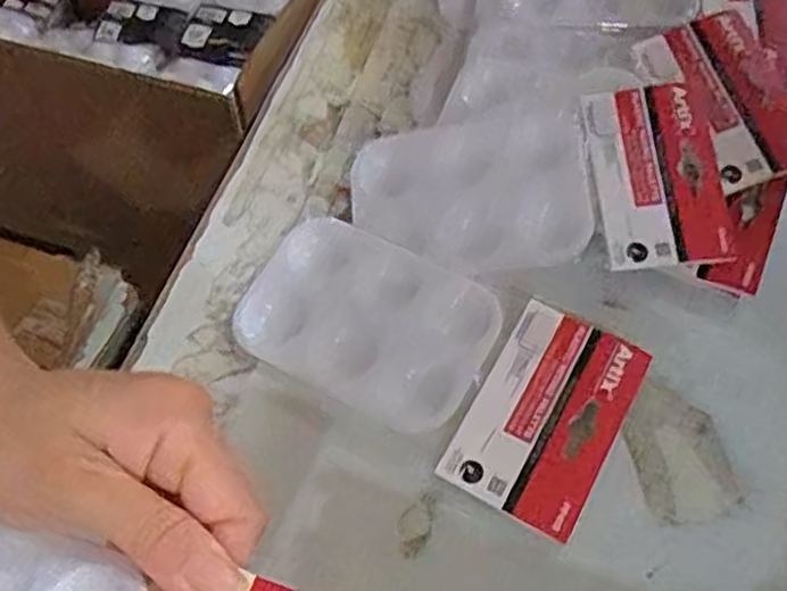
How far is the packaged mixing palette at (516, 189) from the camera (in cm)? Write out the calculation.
Edge pixels: (350, 203), (718, 170)
True size ≈ 19.8 cm
Size in the image = sqrt((718 - 350)^2 + (203 - 170)^2) = 369 px
Focal length ≈ 780 px
Distance = focal length * true size / size in the image = 780 * 19.8 / 369 = 41.9 cm
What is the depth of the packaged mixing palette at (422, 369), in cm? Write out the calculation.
Edge pixels: (256, 277), (608, 453)
True size ≈ 19.2 cm
Size in the image = sqrt((608 - 256)^2 + (453 - 277)^2) = 394 px
Distance = focal length * true size / size in the image = 780 * 19.2 / 394 = 38.0 cm
